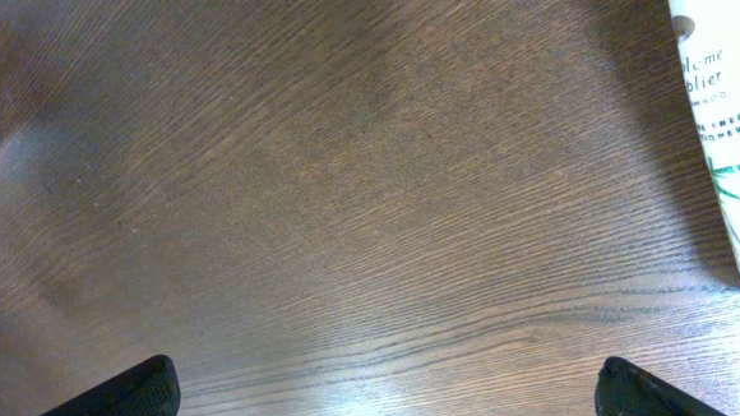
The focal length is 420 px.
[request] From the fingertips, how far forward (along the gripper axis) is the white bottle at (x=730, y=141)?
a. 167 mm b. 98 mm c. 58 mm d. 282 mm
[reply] c.
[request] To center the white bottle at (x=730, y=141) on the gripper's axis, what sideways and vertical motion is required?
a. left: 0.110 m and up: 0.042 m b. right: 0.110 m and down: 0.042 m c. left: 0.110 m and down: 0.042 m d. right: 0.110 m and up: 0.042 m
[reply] d.
